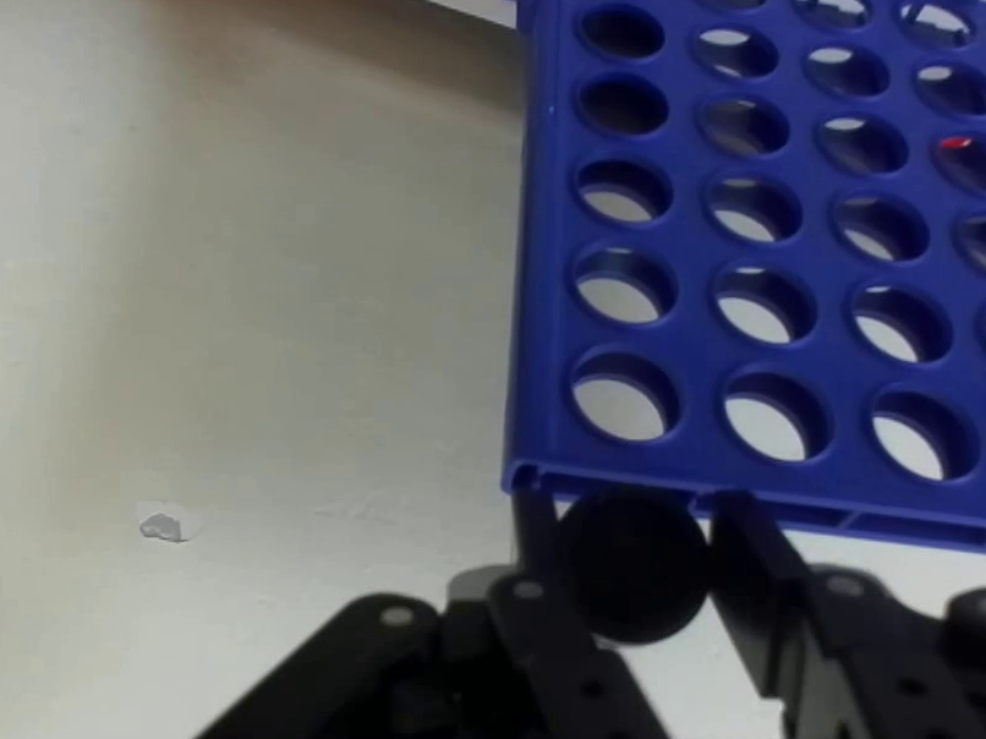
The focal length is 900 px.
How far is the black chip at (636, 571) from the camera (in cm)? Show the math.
Actual size: about 2.9 cm
Edges: (624, 489), (647, 643)
Size in the image = sqrt((647 - 624)^2 + (643 - 489)^2) = 156 px
Depth = focal length * actual size / size in the image = 900 * 2.9 / 156 = 16.7 cm
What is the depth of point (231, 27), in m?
0.39
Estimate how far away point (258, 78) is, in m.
0.38
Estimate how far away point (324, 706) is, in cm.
10.0
